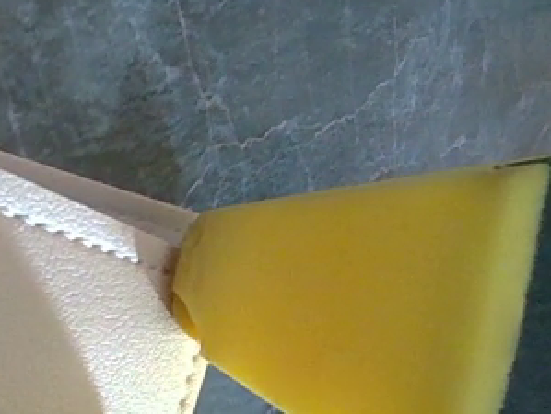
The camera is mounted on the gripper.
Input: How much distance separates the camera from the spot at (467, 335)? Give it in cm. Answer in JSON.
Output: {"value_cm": 6.9}
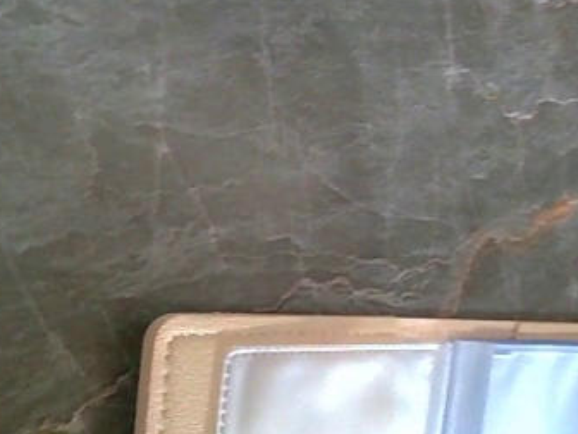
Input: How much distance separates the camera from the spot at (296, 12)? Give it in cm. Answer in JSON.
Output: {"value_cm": 13.3}
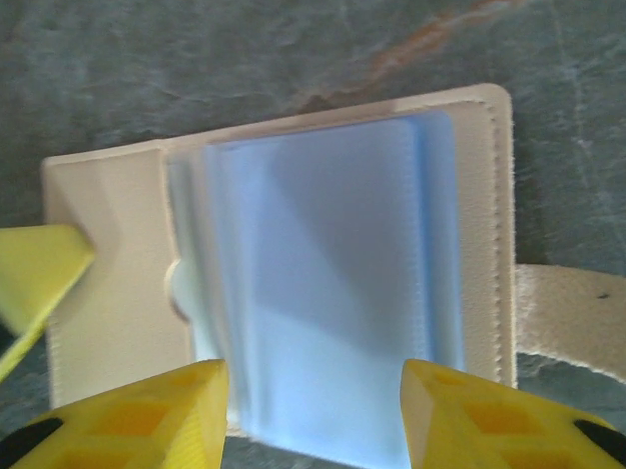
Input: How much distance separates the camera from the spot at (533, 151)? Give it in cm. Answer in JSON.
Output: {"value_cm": 8.7}
